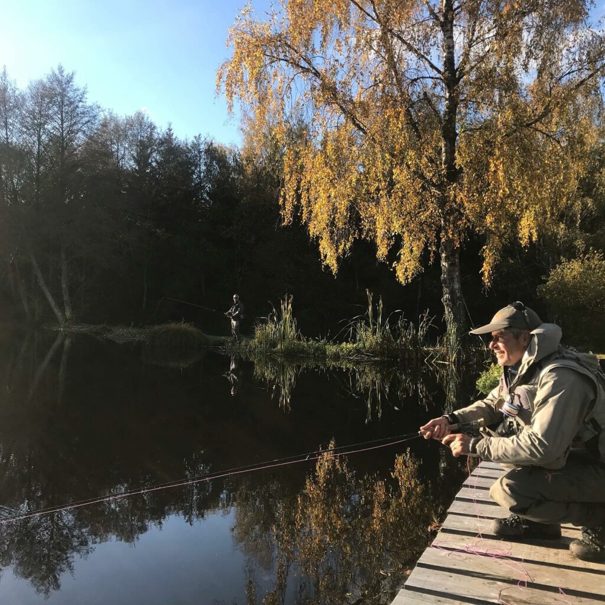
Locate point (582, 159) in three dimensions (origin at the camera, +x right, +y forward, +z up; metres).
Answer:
(4.79, 8.92, 2.44)

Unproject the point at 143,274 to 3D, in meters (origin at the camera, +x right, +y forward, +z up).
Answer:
(-7.27, 23.81, 1.28)

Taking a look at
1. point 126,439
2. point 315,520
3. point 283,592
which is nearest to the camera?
point 283,592

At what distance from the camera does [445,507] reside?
3.68 meters

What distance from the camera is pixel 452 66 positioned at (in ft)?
29.0

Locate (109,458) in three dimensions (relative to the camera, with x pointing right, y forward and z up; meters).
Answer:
(-1.71, 4.61, -1.37)

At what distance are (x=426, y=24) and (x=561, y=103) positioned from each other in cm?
264

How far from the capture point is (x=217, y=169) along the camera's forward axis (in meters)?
24.1

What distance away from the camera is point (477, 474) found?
3.59 m

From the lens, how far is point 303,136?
9430mm

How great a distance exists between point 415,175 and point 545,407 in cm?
729

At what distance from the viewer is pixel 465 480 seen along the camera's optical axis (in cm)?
386

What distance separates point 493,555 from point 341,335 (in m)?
16.7

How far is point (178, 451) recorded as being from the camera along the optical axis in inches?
191

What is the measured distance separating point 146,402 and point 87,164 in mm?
16891

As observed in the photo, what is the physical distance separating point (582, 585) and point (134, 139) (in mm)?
25102

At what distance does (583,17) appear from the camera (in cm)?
833

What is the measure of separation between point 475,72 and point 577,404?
25.9 feet

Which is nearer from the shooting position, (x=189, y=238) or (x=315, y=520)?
(x=315, y=520)

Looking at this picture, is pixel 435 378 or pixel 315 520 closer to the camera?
pixel 315 520

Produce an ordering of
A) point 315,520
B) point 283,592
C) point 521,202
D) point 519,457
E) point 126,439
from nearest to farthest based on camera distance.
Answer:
point 519,457 < point 283,592 < point 315,520 < point 126,439 < point 521,202

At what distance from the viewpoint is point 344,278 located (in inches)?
894

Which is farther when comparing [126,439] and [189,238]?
[189,238]
